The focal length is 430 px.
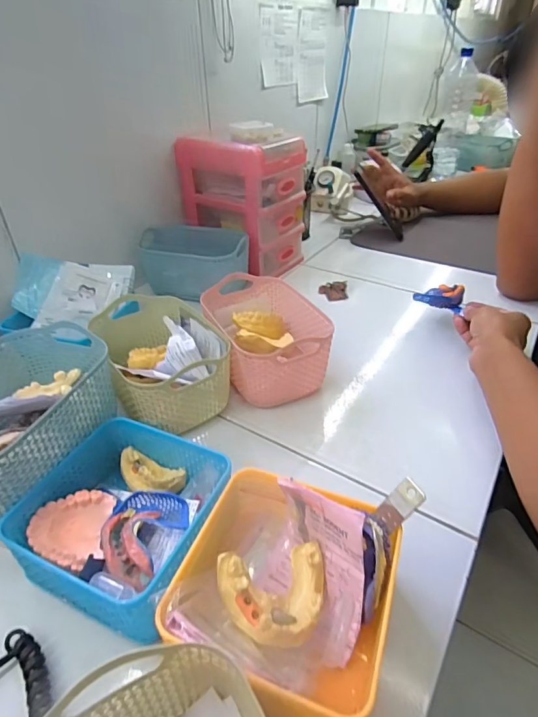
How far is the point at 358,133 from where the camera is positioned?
3.856 feet

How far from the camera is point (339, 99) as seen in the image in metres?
1.059

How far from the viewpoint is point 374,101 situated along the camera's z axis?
1261 mm

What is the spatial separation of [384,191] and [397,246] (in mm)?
148

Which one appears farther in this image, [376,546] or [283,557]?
[283,557]

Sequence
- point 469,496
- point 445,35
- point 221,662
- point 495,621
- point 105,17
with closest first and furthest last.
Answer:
point 221,662, point 469,496, point 105,17, point 495,621, point 445,35

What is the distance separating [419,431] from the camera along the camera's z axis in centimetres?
44.6

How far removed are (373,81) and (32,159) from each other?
41.33 inches

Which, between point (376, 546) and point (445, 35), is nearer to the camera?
point (376, 546)

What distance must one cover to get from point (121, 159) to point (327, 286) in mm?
387

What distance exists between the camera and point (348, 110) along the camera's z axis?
4.169ft

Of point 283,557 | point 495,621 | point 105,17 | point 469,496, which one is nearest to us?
point 283,557

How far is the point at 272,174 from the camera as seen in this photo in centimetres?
65.8

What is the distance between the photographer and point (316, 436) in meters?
0.454

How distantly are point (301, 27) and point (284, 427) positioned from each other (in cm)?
84.1

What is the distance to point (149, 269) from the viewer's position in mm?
676

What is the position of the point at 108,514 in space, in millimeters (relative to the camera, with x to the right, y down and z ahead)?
(-131, 127, 350)

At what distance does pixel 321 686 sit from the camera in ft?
0.877

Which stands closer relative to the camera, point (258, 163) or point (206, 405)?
point (206, 405)

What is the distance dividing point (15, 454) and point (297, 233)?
591 millimetres

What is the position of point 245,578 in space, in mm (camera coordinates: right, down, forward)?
(-15, 143, 279)

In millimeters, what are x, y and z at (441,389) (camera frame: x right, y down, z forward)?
(199, 36, 496)

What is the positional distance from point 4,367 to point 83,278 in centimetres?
19.8
